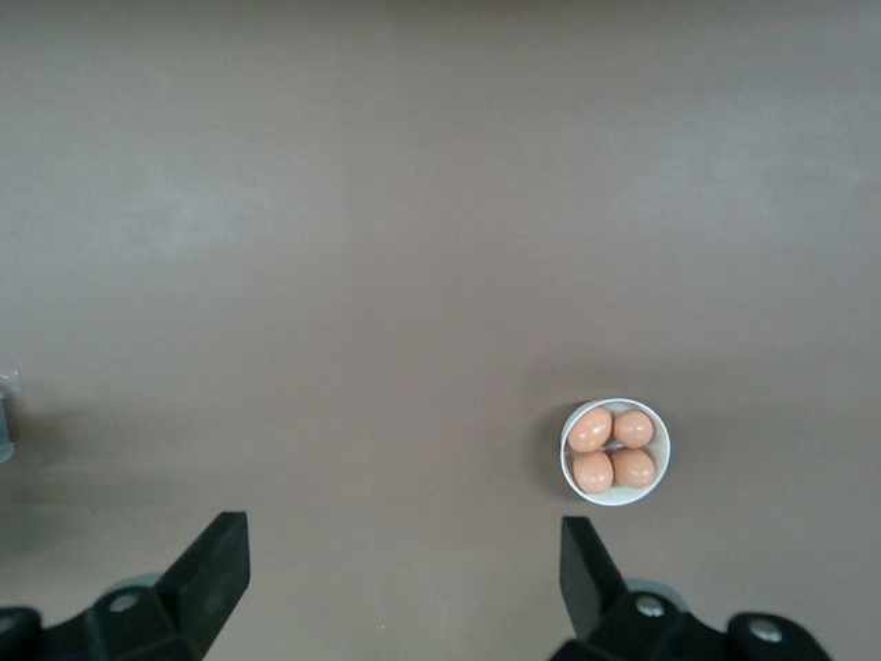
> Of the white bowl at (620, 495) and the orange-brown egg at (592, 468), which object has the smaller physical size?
The orange-brown egg
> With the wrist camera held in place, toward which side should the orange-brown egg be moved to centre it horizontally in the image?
Left
